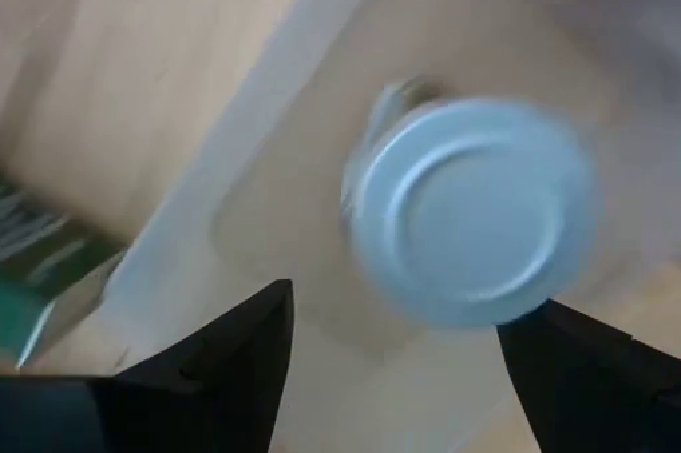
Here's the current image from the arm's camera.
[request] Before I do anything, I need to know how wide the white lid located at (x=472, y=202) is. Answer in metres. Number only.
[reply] 0.044
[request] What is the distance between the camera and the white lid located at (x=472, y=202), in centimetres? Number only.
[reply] 7.8
